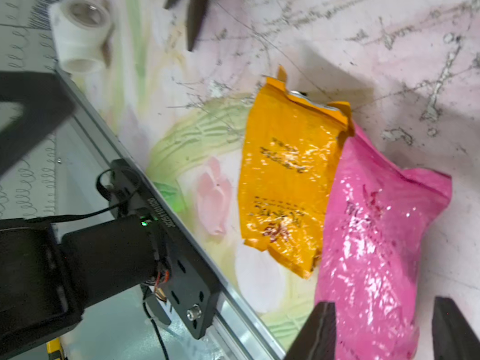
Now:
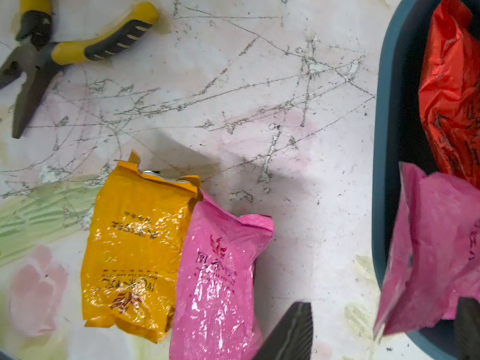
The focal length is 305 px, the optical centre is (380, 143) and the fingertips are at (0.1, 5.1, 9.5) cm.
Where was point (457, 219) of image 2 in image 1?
out of view
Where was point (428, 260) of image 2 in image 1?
out of view
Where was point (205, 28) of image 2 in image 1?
out of view
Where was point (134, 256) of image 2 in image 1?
[282, 188]
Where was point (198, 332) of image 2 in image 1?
[344, 295]
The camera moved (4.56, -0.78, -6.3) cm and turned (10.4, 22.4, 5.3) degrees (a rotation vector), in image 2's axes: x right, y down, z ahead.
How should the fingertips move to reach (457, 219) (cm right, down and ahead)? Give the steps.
Match in image 1: out of view, so can't triangulate
Depth by eye ≈ 10.7 cm
Right of the camera ≈ 2.7 cm
Down from the camera ≈ 2.5 cm
Offset = (right, down, depth) − fingertips = (2.7, 2.5, 10.7) − (0.1, 5.1, 9.5) = (2.6, -2.6, 1.2) cm
Would the fingertips close on that exact spot? no
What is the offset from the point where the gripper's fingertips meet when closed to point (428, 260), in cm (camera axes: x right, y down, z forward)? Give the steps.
Match in image 1: out of view, so can't triangulate
Depth by eye ≈ 10.3 cm
Right of the camera ≈ 1.6 cm
Down from the camera ≈ 3.7 cm
Offset = (right, down, depth) − fingertips = (1.6, 3.7, 10.3) − (0.1, 5.1, 9.5) = (1.5, -1.4, 0.8) cm
Would the fingertips close on that exact spot? maybe
